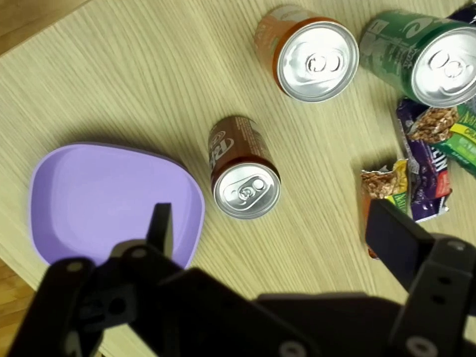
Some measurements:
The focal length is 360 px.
If the aim is to nudge the dark red Dr Pepper can located at column 246, row 168 so it ends up nearer the green Sprite can located at column 427, row 57, should the gripper contact the dark red Dr Pepper can located at column 246, row 168 on its left or right side from the camera's perspective?
Answer:
left
If my eyes are on the dark red Dr Pepper can located at column 246, row 168 and I'm where the camera is, should I glance left or right to spot the green Sprite can located at column 427, row 57?
Answer:
right
If you stood beside the camera facing the same way as the lens, which side is the orange can located at column 310, row 54 on, right or left?
Answer:
right
From the middle of the image, which direction, right or left, should a sideways sweep go so that it meets the orange can located at column 310, row 54 on its way to the border?
Answer:
right
